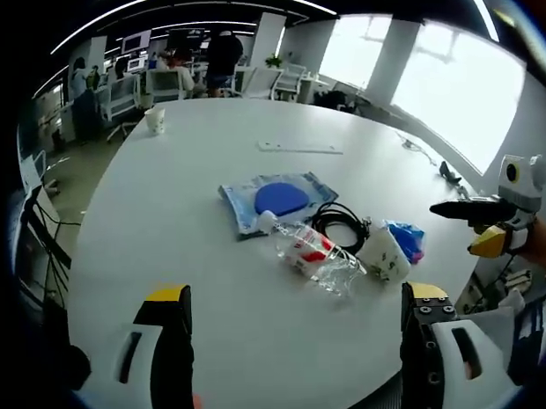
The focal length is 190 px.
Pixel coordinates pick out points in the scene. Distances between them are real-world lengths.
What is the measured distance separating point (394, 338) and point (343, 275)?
0.15 meters

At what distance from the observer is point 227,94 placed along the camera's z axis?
6.477ft

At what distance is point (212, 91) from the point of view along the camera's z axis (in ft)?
6.62

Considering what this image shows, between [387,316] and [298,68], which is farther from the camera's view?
[298,68]

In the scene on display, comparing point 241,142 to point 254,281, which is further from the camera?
point 241,142

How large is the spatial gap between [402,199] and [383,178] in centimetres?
10.1

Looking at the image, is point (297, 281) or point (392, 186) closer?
point (297, 281)

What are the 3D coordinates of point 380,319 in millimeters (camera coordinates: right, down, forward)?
(163, 181, 213)

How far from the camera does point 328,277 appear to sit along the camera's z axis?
237mm

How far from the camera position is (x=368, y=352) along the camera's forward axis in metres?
0.17

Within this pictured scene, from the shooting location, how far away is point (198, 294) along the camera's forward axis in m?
0.21

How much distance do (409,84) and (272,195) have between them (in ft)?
9.65

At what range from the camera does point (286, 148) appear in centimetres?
53.4

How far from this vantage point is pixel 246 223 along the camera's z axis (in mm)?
298

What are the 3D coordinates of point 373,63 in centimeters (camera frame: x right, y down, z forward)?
(167.6, -250.1, 220.4)

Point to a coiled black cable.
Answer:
(341,219)

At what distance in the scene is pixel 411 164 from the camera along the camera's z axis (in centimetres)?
73.4

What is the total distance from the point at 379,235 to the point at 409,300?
211 millimetres
